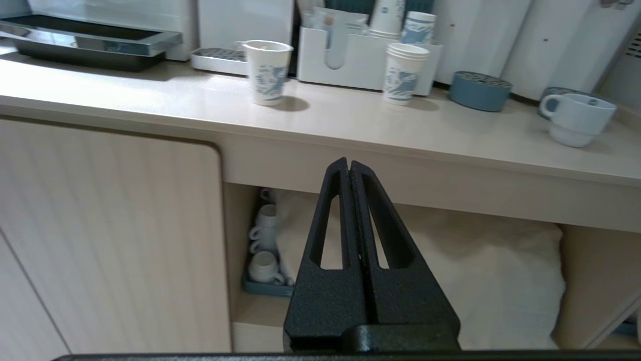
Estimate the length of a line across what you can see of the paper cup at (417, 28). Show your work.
Real size ≈ 5.6 cm
Edges: (404, 26), (432, 31)
Size in pixels = sqrt((432 - 404)^2 + (31 - 26)^2) = 28 px
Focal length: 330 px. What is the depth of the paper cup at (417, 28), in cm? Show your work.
Depth = focal length * real size / size in pixels = 330 * 5.6 / 28 = 66.0 cm
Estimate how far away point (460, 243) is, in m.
0.75
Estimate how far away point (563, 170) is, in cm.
48.6
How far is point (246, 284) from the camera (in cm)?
79.2
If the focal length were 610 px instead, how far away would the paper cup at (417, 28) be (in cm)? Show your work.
Depth = focal length * real size / size in pixels = 610 * 5.6 / 28 = 122.0 cm
